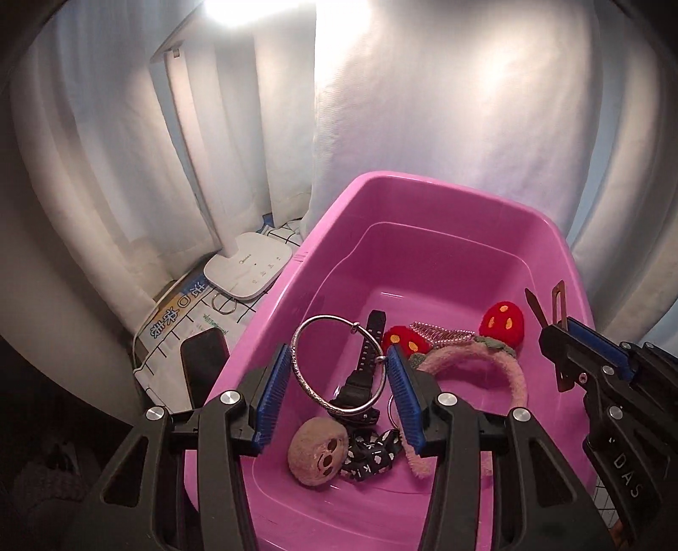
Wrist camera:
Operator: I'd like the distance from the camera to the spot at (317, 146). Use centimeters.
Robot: 26.8 cm
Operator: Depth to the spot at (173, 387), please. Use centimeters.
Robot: 30.0 cm
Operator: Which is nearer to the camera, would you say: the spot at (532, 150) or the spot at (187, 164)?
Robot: the spot at (532, 150)
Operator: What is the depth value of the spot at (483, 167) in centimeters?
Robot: 25.2 cm
